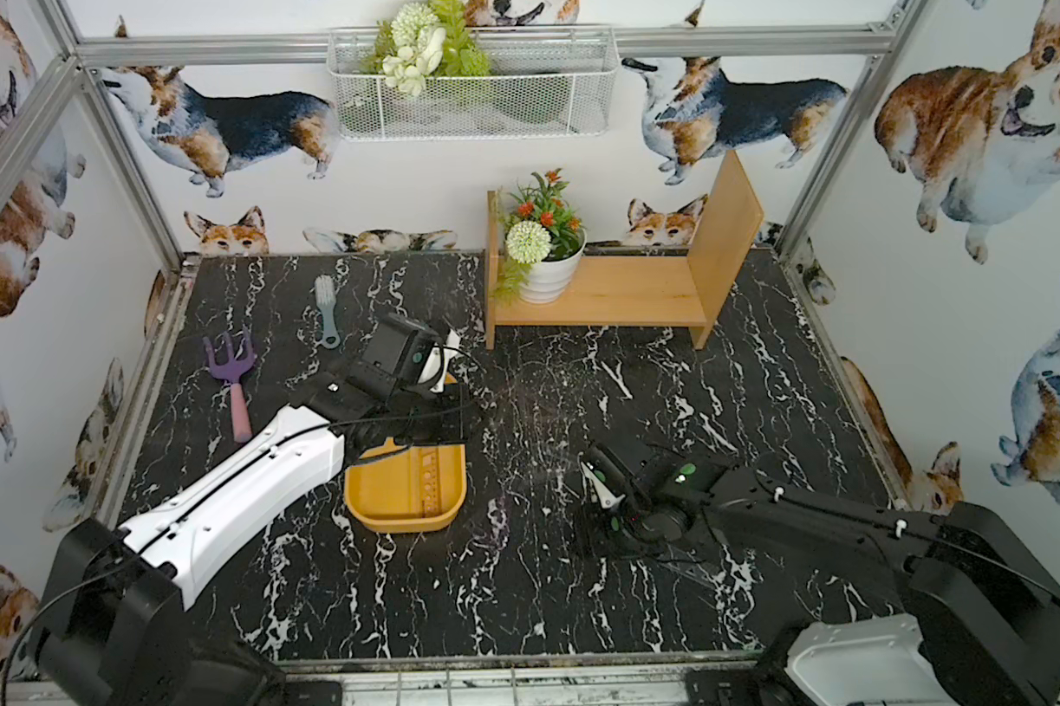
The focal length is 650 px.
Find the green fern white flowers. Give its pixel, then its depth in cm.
(422, 42), 80.3 cm
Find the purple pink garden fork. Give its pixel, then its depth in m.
(233, 365), 1.081 m
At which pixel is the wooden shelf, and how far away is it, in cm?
(608, 290), 107.9 cm
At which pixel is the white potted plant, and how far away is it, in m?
(549, 278), 0.988 m
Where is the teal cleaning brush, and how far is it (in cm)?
(325, 288), 117.9 cm
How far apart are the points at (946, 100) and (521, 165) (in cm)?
60.9
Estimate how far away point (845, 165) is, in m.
1.104
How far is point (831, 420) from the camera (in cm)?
101.1
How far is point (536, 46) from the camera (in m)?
0.929
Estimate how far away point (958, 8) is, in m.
0.857
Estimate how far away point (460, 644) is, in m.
0.811
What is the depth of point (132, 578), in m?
0.458
